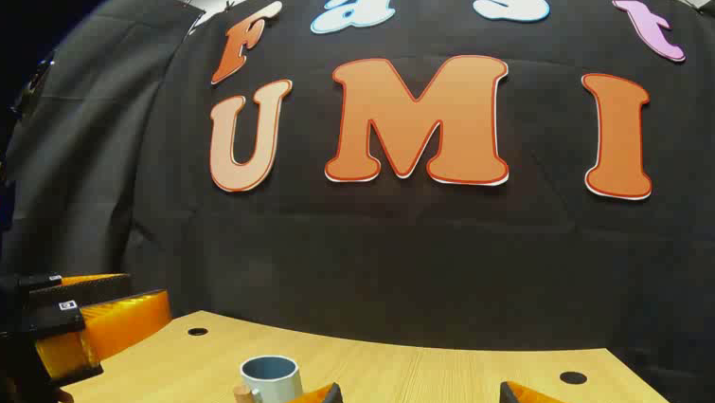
Farther one, point (x=271, y=309) or point (x=631, y=179)? Point (x=271, y=309)
Tell me whether point (x=340, y=183) is closer to the camera than point (x=638, y=388). Answer yes or no. No
Estimate the distance from the camera to point (x=557, y=294). 44.6 centimeters
how far between point (x=577, y=257) and point (x=340, y=183) 48.9 centimeters
